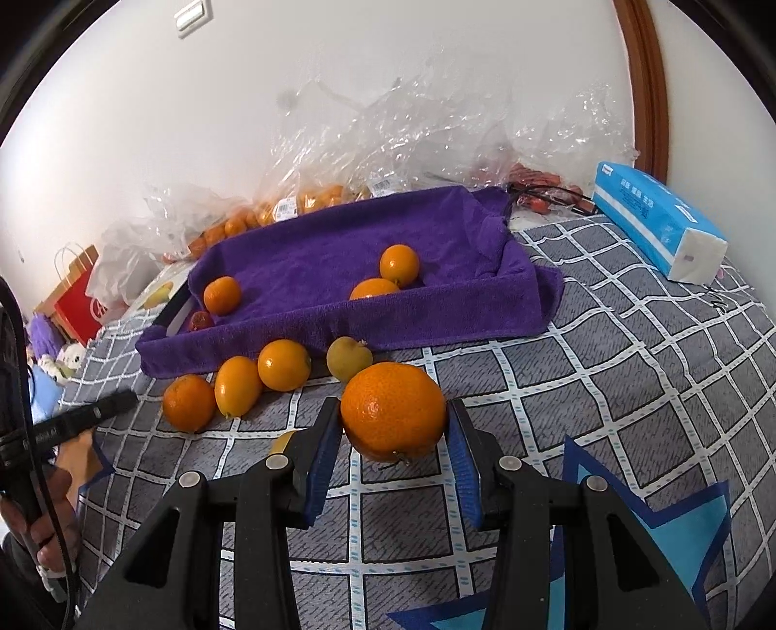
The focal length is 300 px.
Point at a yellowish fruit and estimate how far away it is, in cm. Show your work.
Pixel: (348, 358)
Endpoints: (329, 370), (364, 344)
Size in pixels = √((364 - 329)² + (370 - 344)²) = 44 px
True size ≈ 2.6 cm
Distance = focal length · true size / size in pixels = 300 · 2.6 / 44 = 17.7 cm
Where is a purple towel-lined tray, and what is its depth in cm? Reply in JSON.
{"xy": [436, 320], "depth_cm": 17.5}
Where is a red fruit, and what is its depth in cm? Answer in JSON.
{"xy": [200, 320], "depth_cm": 22.5}
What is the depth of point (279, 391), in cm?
17.5
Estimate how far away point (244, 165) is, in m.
0.452
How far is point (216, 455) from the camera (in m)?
0.147
